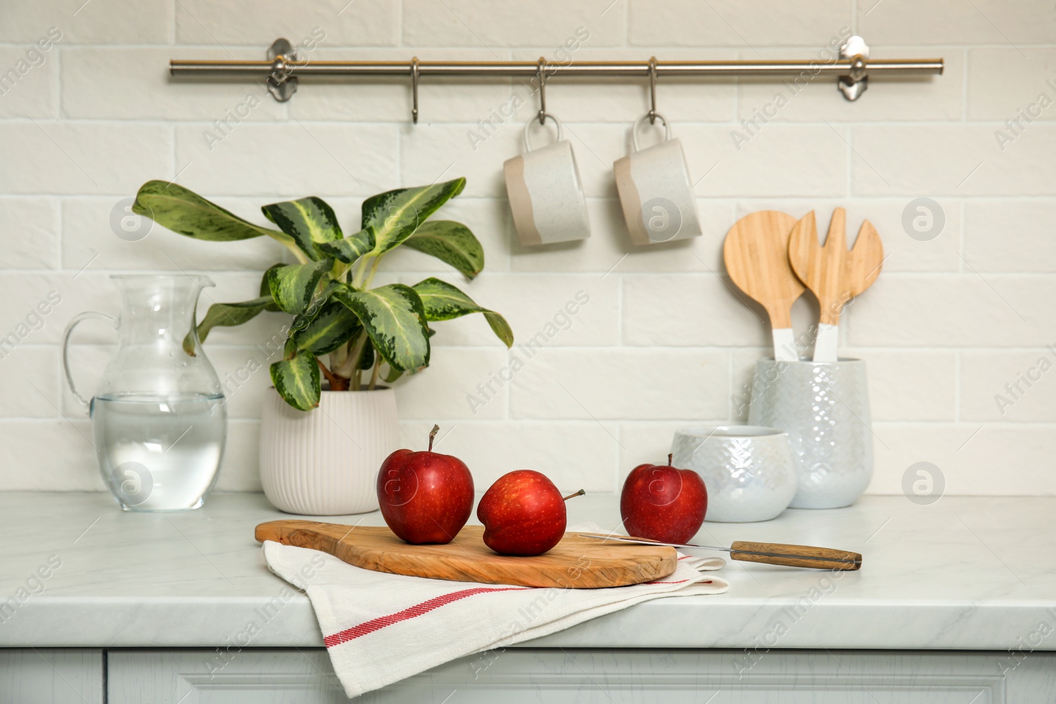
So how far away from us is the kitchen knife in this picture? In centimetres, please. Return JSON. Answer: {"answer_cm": 88.3}
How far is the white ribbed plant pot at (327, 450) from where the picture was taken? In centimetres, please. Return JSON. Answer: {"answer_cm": 104.8}
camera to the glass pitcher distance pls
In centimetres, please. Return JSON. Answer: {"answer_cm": 107.5}
